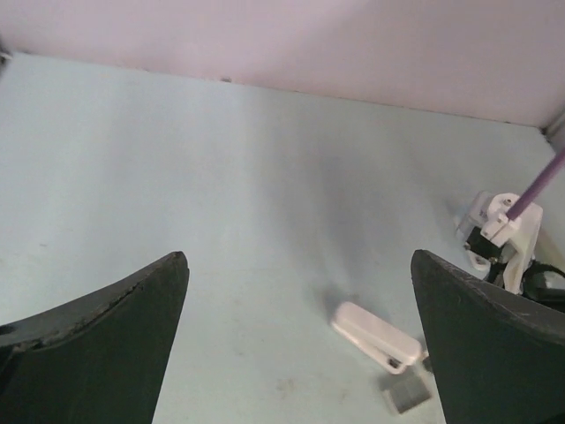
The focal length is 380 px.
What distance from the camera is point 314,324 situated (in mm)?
468

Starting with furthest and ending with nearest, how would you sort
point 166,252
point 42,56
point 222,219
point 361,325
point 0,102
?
point 42,56, point 0,102, point 222,219, point 166,252, point 361,325

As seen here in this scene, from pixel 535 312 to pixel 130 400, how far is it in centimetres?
10.3

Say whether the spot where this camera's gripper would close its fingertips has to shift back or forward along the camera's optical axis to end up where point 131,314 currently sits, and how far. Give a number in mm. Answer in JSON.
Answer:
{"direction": "back", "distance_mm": 47}

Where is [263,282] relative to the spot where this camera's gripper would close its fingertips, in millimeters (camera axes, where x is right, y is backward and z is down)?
(-30, -339, 72)

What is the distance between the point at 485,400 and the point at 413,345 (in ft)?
1.21

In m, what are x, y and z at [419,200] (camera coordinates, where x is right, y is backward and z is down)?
(0.239, -0.644, -0.021)

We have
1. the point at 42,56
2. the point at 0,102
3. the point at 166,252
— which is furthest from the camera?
the point at 42,56

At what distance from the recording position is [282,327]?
457 mm

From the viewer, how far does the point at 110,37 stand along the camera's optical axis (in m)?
0.64

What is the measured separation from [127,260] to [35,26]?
430mm

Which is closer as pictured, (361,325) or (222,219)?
(361,325)

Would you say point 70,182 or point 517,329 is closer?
point 517,329

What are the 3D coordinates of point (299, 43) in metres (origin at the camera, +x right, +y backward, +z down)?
(0.032, -0.677, -0.301)

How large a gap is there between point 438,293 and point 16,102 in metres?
0.66

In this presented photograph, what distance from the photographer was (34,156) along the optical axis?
523 mm

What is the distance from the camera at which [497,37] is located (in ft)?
2.32

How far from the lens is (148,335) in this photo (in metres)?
0.11

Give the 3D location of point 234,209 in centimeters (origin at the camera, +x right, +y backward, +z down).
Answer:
(-6.7, -54.4, -0.3)

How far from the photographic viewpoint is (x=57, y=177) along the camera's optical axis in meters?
0.51

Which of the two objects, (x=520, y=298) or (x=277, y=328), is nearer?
(x=520, y=298)

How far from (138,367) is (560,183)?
36.74 inches

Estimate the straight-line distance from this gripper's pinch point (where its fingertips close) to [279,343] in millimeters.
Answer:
325

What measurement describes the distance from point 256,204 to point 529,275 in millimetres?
369

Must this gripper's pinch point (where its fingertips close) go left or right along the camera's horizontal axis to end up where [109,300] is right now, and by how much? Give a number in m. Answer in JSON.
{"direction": "left", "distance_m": 0.049}

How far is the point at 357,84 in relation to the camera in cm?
76.1

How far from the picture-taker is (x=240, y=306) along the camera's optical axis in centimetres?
46.1
